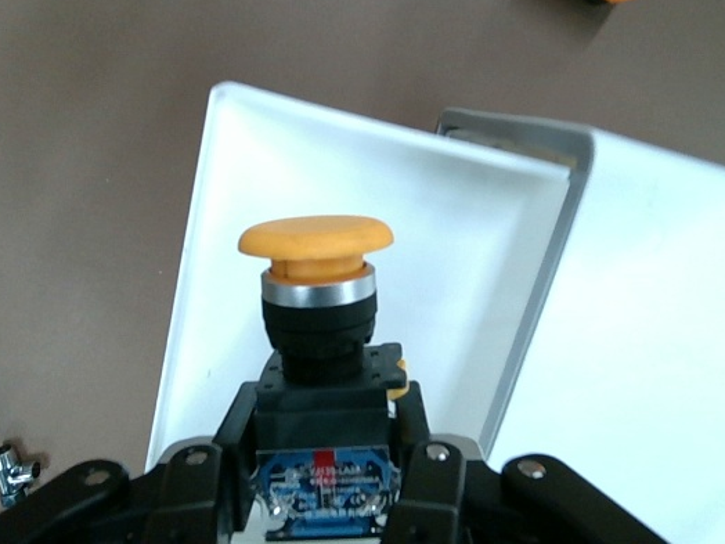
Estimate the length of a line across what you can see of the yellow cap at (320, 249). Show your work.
True size ≈ 3.5 cm
Edges: (240, 249), (377, 249)
Size in the image = 377 - 240 = 137 px
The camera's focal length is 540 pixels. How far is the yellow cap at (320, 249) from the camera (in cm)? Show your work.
Distance = focal length · true size / size in the image = 540 · 3.5 / 137 = 13.8 cm
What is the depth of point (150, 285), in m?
0.504
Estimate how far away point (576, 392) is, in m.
0.214
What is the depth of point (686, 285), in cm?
20.7
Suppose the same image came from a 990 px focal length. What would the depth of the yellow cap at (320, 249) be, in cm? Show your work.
Distance = focal length · true size / size in the image = 990 · 3.5 / 137 = 25.3 cm
